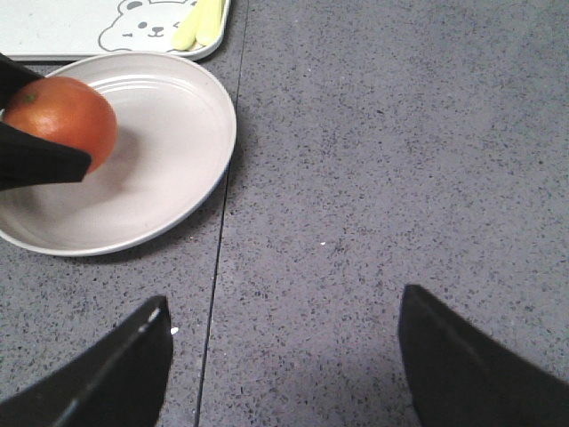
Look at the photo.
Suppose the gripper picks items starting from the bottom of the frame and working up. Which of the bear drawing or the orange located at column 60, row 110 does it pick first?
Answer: the orange
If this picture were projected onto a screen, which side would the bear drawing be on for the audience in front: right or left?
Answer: left
